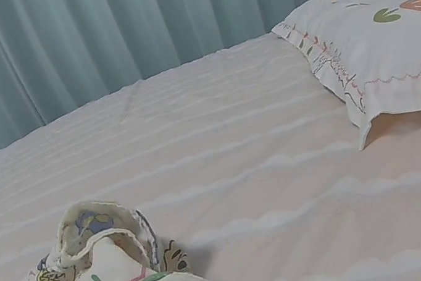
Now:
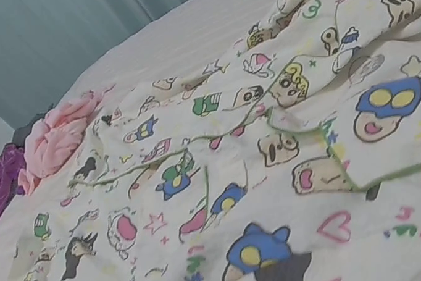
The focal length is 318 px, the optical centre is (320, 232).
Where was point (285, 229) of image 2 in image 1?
out of view
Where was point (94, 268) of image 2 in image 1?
out of view
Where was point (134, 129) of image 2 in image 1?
out of view
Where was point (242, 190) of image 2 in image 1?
out of view
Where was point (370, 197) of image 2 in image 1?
out of view
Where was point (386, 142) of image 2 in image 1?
out of view
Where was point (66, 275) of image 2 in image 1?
out of view
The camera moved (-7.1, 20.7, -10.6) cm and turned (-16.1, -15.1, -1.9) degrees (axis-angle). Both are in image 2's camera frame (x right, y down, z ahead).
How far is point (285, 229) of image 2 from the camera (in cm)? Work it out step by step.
In image 1: out of view, so can't triangulate
Depth by eye ≈ 18.3 cm
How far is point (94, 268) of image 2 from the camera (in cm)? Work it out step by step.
In image 1: out of view, so can't triangulate
Depth by eye ≈ 25.3 cm
